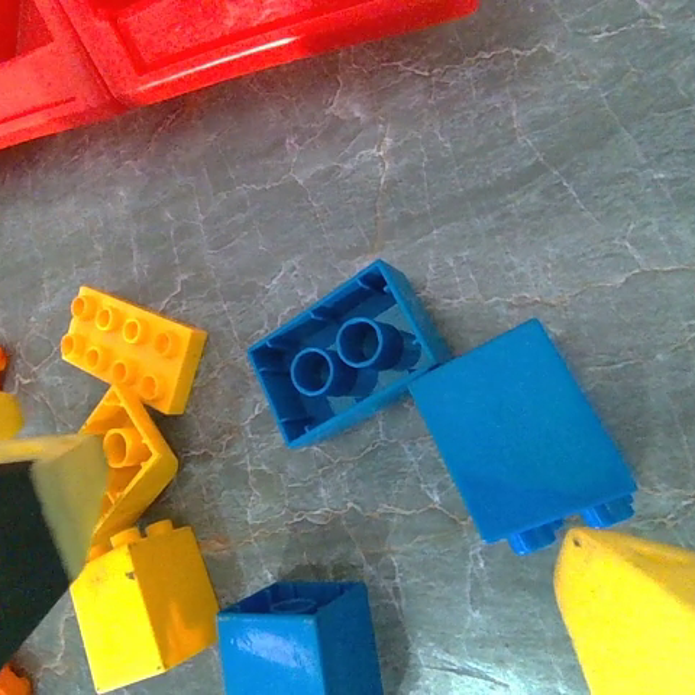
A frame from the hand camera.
Reading the objects left to right like words in a sentence, does the blue lego seen at (530, 455) come after or before the smaller yellow brick seen at (144, 600)?

after

To push the blue lego seen at (530, 455) away from the smaller yellow brick seen at (144, 600), should I put my hand on the left or right side of the blue lego seen at (530, 455), as seen from the camera?

left

If the photo is revealed on screen with an upward wipe, which of the yellow lego seen at (128, 346) or the smaller yellow brick seen at (144, 600) shows up first?

the smaller yellow brick

If you slide a card upward over the picture from the bottom, which of the yellow lego seen at (128, 346) or the smaller yellow brick seen at (144, 600) disappears later?

the yellow lego

When the yellow lego seen at (128, 346) is dragged toward the photo's centre, which side of it trails, left or right?

left

